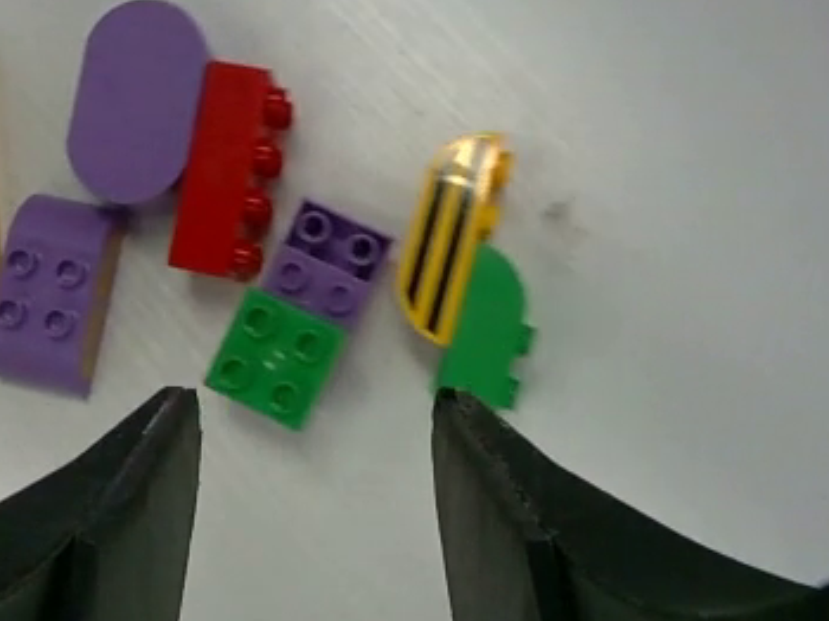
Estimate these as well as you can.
**Which side of the purple brick at column 60, row 264 is the green brick at column 275, row 359 on in the image, left or right?
A: left
B: right**
B: right

**Which direction, right or left, would a robot push the red lego at column 242, row 110 to get it to the purple brick at column 60, row 264?
A: left
B: right**
A: left

**With the purple brick at column 60, row 264 as the fixed target, is the green brick at column 275, row 359 moved down or up in the image?
A: down
B: up**
B: up

**Ignoring horizontal offset, is the purple brick at column 60, row 264 down or up from the red lego at column 242, row 110 in the frame?
A: up
B: down**
B: down

